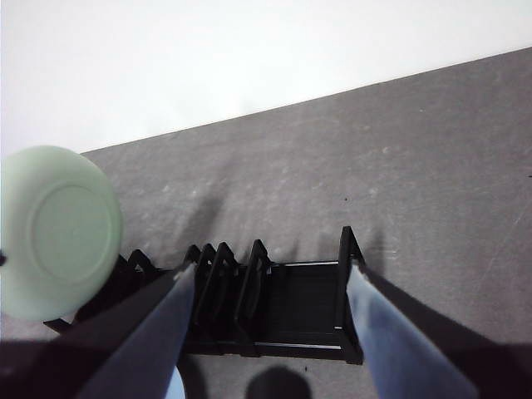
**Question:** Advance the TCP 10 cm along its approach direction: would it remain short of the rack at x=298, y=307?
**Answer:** Yes.

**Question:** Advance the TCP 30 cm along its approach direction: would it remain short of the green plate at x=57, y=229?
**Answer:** No.

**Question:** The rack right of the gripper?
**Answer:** Yes.

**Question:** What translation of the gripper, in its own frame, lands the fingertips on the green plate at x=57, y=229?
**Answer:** 21.5 cm left, 9.4 cm down, 22.6 cm forward.

